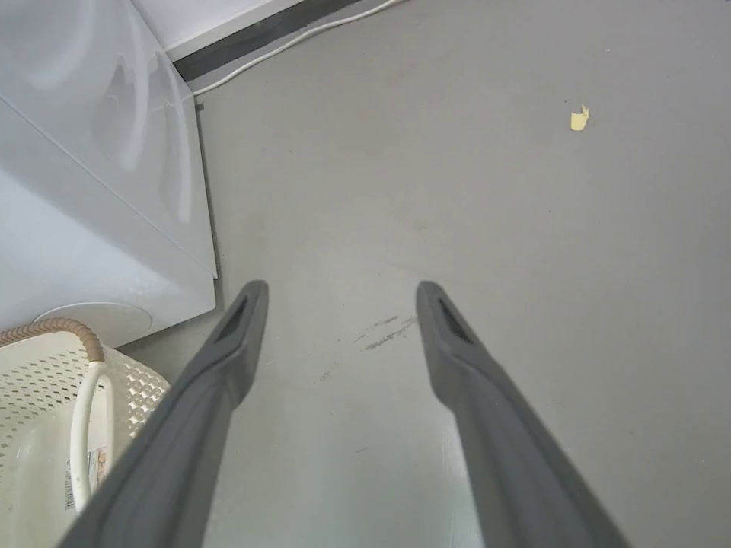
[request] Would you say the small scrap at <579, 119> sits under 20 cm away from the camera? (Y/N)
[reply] N
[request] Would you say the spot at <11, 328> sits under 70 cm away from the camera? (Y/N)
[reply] Y
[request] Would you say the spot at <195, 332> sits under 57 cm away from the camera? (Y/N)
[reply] Y
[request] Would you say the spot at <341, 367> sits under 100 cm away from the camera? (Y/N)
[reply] Y
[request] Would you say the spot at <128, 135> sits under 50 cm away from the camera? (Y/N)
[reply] Y
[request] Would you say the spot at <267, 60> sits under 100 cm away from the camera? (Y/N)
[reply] Y
